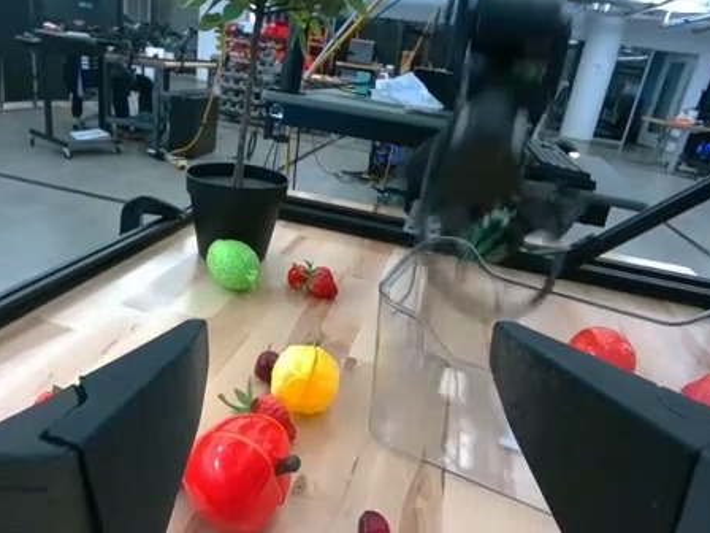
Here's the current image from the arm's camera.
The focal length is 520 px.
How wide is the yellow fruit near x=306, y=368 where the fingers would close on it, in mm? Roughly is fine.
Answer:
48 mm
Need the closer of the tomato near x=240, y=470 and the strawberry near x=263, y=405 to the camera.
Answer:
the tomato
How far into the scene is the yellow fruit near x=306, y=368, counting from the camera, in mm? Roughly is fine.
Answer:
365 mm
